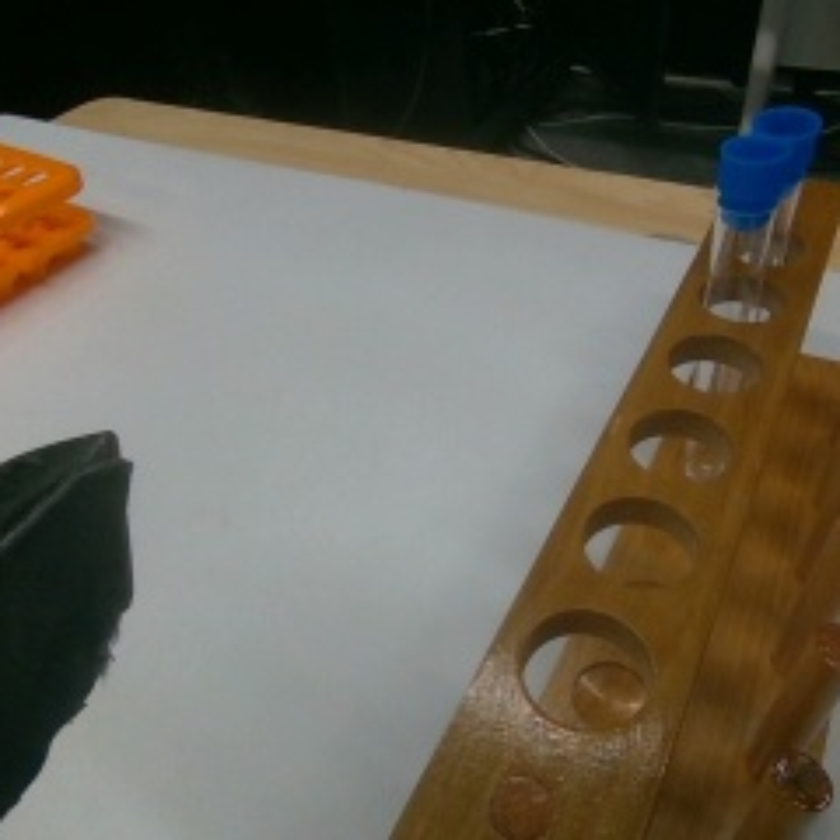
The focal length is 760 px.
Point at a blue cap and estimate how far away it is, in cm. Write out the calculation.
Position in the image: (750, 155)
Endpoints: (754, 138), (754, 225)
Apparent span = 225 - 138 = 87 px
True span ~ 2.1 cm
Depth = focal length * true span / apparent span = 760 * 2.1 / 87 = 18.3 cm
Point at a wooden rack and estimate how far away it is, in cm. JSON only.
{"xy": [673, 656], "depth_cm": 13.2}
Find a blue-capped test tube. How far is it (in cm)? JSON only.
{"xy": [789, 124], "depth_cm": 19.4}
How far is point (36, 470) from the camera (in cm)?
7.5
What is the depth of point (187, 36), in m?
1.511
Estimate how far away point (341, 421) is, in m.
0.311
